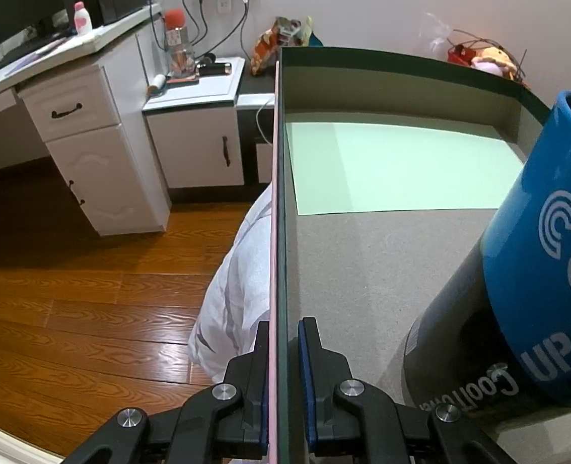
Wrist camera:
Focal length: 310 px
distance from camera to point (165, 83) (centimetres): 92.9
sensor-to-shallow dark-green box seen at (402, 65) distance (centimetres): 21.9
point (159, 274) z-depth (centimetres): 98.5
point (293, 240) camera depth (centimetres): 15.7
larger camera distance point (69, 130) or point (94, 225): point (94, 225)
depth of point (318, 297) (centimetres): 14.1
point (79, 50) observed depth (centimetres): 53.9
